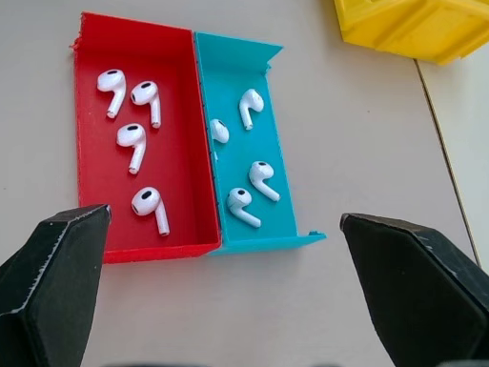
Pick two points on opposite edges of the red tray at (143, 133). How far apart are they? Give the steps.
True span ≈ 7.9 cm
Opposite edges: (77, 142), (204, 125)
Span in the image = sqrt((204 - 77)^2 + (142 - 125)^2) = 128 px
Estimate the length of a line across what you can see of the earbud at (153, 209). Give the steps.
True span ≈ 2.5 cm
Opposite edges: (137, 193), (167, 222)
Span in the image = sqrt((167 - 137)^2 + (222 - 193)^2) = 42 px
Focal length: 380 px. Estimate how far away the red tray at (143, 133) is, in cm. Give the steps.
Depth = focal length * true span / span in the image = 380 * 7.9 / 128 = 23.5 cm
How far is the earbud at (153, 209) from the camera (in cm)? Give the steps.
Depth = focal length * true span / span in the image = 380 * 2.5 / 42 = 22.6 cm
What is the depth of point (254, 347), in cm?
22.7
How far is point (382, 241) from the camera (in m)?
0.083
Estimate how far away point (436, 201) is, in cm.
32.9
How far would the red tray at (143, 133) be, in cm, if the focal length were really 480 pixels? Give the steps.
Depth = focal length * true span / span in the image = 480 * 7.9 / 128 = 29.6 cm
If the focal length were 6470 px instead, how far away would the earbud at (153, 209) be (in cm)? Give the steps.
Depth = focal length * true span / span in the image = 6470 * 2.5 / 42 = 385.1 cm
